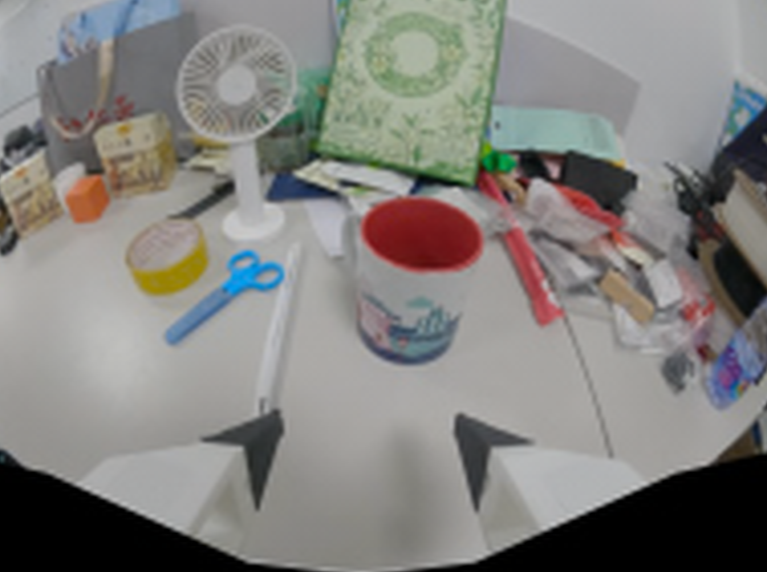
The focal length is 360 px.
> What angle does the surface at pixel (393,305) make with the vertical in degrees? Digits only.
1
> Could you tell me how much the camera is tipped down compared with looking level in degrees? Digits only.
45
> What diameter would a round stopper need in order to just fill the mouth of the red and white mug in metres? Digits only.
0.076
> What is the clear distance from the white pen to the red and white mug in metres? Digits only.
0.046
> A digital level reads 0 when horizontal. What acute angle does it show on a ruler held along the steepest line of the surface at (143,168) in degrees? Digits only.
88
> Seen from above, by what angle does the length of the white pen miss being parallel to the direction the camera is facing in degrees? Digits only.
5
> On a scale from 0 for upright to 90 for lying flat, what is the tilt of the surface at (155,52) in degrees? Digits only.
5
